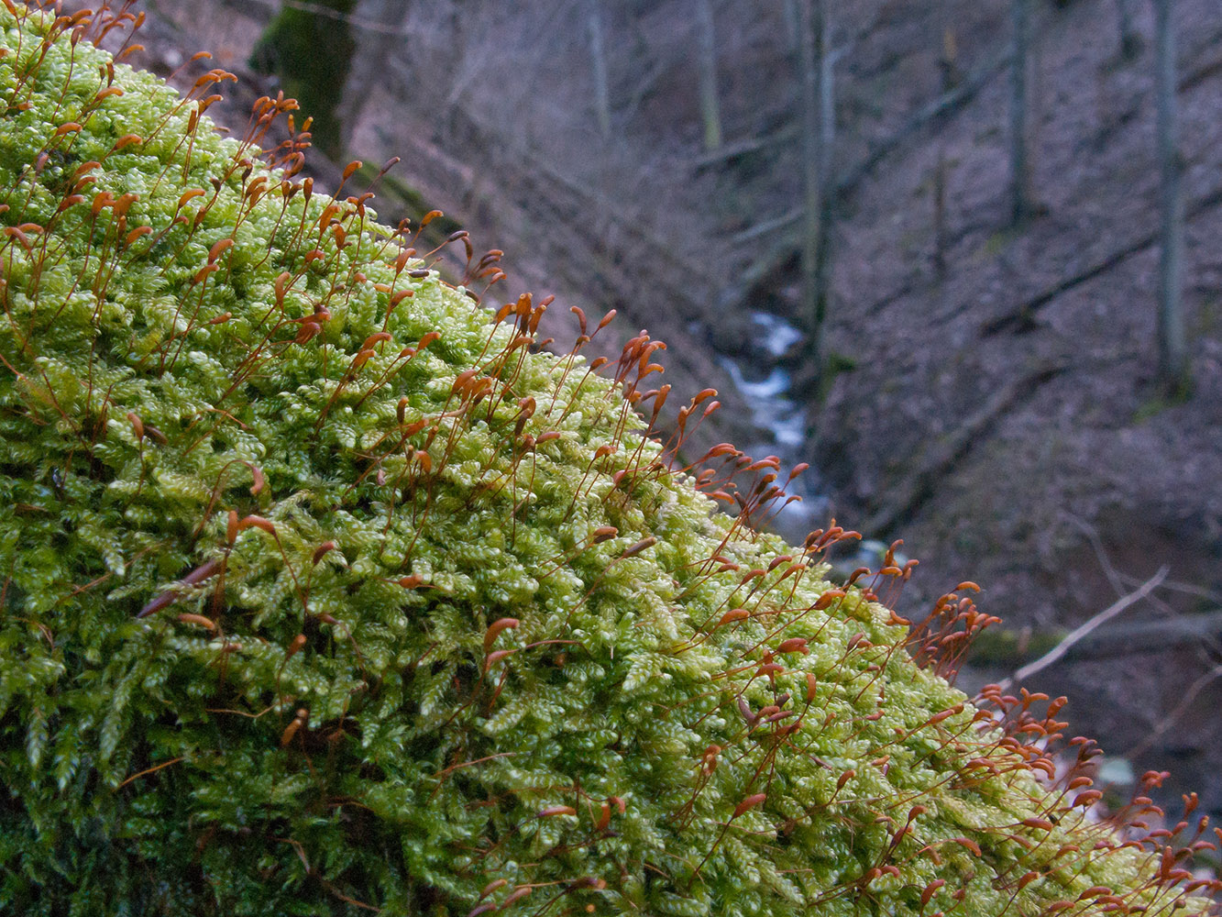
Is the surface at (231, 424) less than 0.62 metres out from the lens?
a) Yes
b) No
b
From the camera, how far is the dry stick near (1086, 629)?
a) 5.49 metres
b) 2.94 metres
b
Between the dry stick near (1086, 629) and the surface at (32, 705), how far is it?
a) 2.06 metres
b) 6.79 metres
c) 4.56 metres
d) 3.06 metres
d
